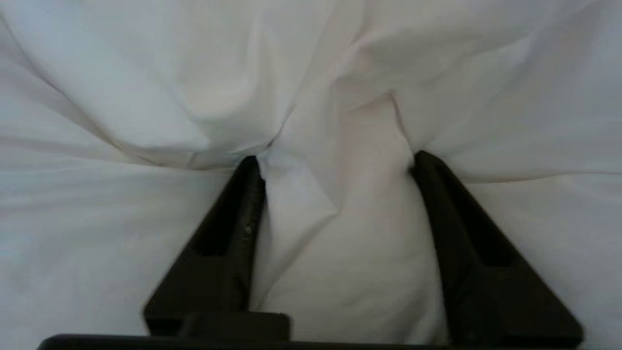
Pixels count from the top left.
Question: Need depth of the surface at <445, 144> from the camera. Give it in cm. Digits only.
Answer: 12.7

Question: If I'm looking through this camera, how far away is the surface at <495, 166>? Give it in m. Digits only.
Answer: 0.124

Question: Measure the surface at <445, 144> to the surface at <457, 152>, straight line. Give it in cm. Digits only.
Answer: 0.6

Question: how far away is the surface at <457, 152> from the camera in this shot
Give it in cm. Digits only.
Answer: 12.7

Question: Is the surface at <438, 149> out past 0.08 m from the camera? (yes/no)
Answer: Yes

